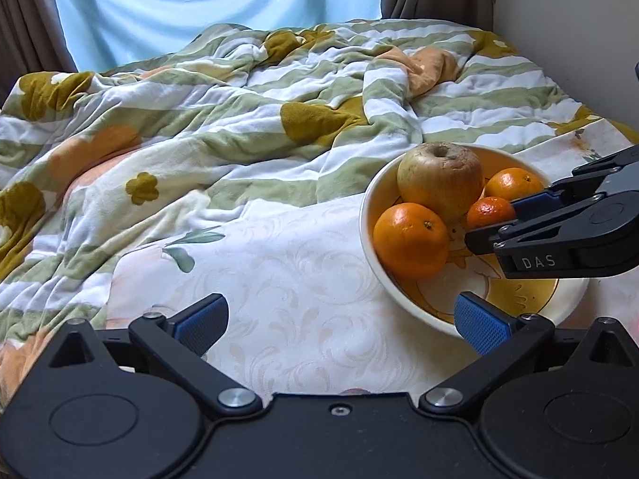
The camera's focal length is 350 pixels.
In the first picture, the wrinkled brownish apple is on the right.
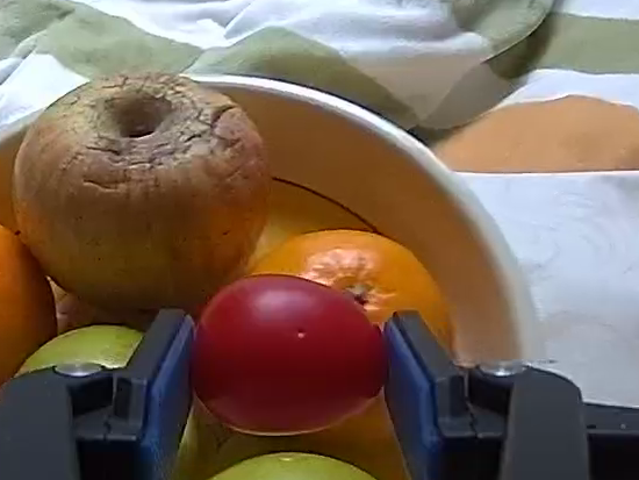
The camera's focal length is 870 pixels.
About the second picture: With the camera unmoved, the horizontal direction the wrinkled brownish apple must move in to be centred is right.
